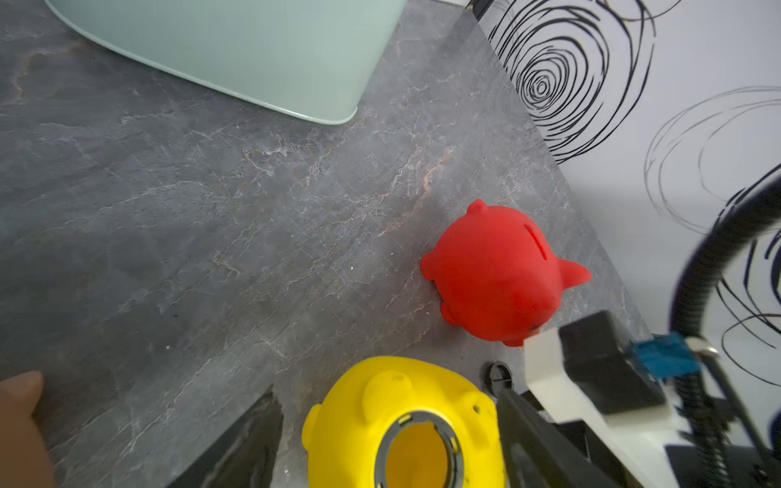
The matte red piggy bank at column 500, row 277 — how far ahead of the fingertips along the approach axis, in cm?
about 11.6 cm
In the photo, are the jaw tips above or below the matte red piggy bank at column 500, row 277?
below
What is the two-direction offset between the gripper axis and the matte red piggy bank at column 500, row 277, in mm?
right 87 mm, down 27 mm
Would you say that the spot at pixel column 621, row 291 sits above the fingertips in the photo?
yes
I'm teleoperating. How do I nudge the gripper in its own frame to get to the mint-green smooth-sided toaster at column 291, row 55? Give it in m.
left 0.070 m, up 0.115 m, forward 0.175 m
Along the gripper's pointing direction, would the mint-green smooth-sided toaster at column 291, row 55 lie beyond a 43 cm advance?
no
